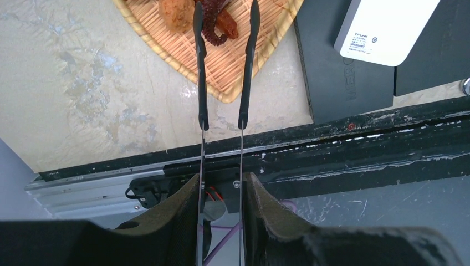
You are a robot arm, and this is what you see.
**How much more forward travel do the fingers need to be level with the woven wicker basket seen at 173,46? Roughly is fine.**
~17 cm.

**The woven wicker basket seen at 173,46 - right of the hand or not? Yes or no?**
No.

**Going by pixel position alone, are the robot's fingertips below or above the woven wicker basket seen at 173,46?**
Below.

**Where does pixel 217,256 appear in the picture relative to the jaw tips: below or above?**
Below.

